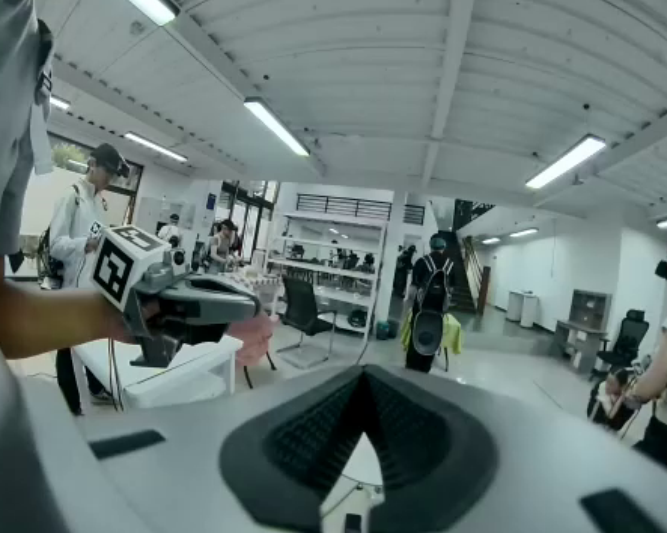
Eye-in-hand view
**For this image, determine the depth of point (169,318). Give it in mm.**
approximately 242 mm

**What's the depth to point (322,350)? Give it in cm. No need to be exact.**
approximately 291 cm

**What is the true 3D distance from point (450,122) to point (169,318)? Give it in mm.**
approximately 2695 mm

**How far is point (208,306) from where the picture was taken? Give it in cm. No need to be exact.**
approximately 24 cm

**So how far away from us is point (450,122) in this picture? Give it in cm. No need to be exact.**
approximately 194 cm

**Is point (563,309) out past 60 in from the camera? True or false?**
true

